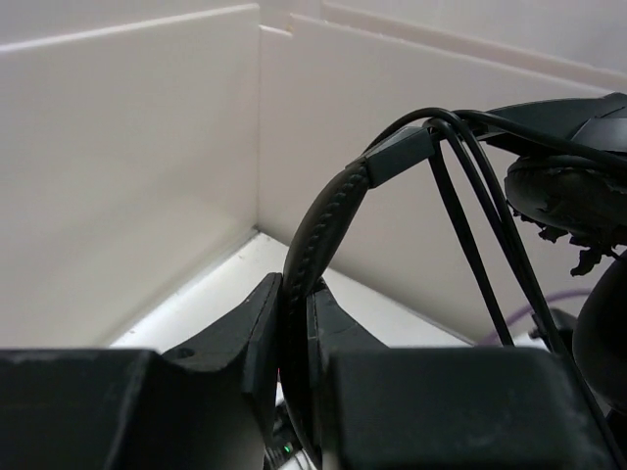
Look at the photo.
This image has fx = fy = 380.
Q1. Where along the depth axis is the point at (144, 216), counting from the camera? [cm]
A1. 70.8 cm

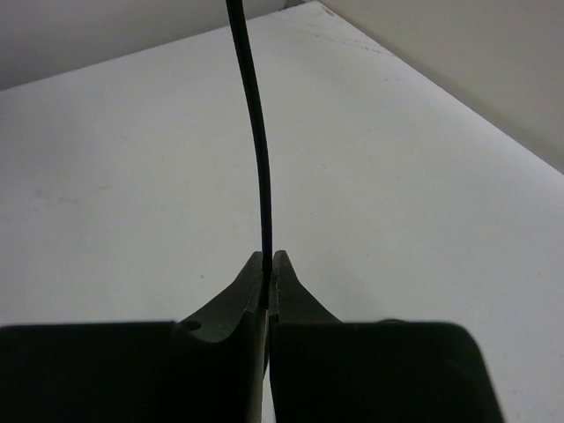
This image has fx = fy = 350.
Q2. Where along the depth axis is the point at (402, 280), counting from the camera? [cm]
A2. 37.3 cm

